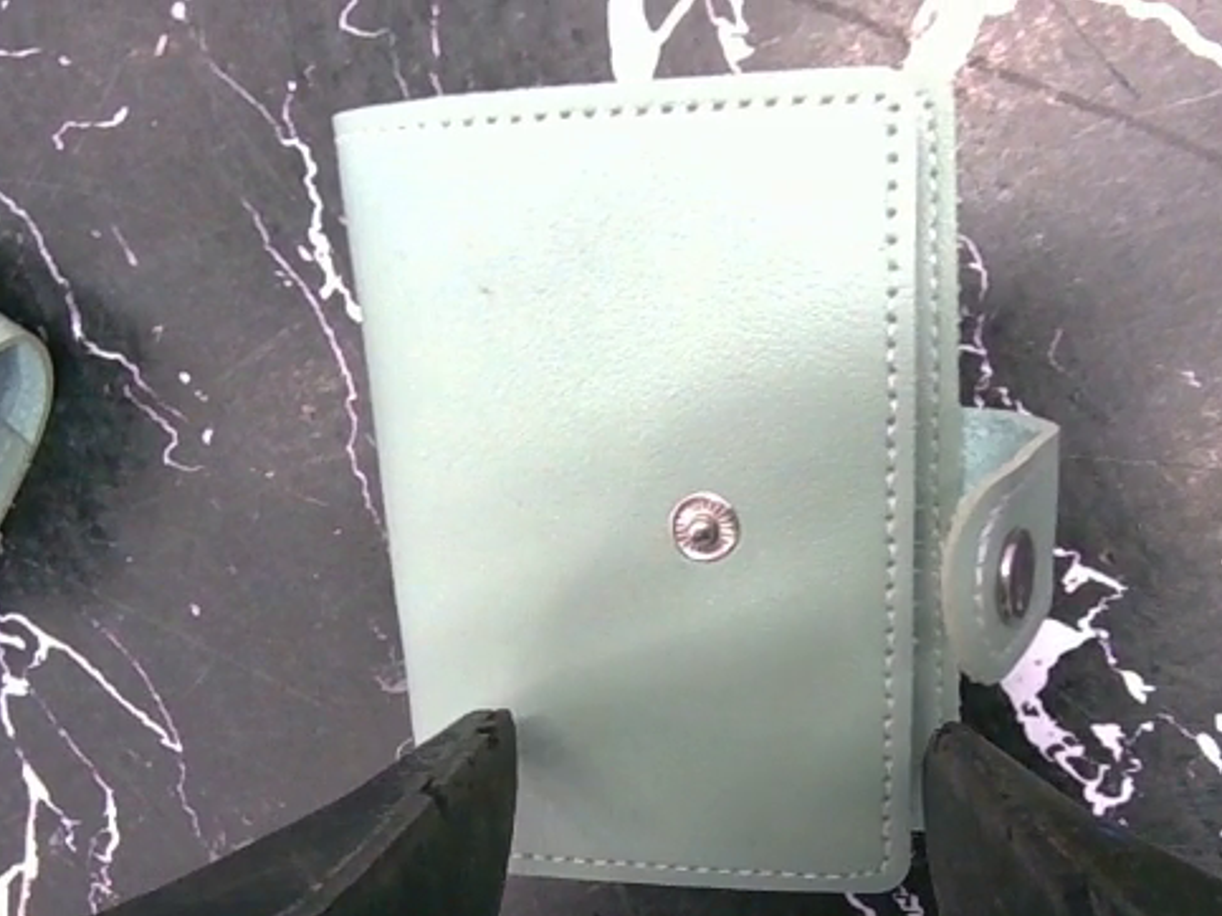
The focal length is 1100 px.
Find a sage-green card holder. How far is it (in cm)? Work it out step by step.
Pixel: (717, 527)
Opposite edges: (668, 83), (774, 888)
Size in the image = sqrt((774 - 668)**2 + (888 - 83)**2) = 812 px
Physical size ~ 10.2 cm
Depth = focal length * physical size / size in the image = 1100 * 10.2 / 812 = 13.8 cm
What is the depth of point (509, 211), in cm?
12.9
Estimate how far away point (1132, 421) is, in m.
0.145
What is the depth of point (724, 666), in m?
0.142
